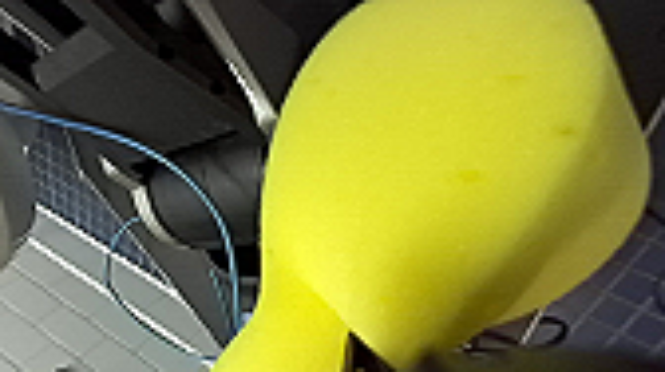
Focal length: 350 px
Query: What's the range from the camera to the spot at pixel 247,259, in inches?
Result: 14.5in, roughly.
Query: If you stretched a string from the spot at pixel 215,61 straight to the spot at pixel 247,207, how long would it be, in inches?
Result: roughly 4.0in
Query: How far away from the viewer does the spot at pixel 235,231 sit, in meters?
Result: Close to 0.266m.
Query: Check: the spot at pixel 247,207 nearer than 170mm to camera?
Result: Nope
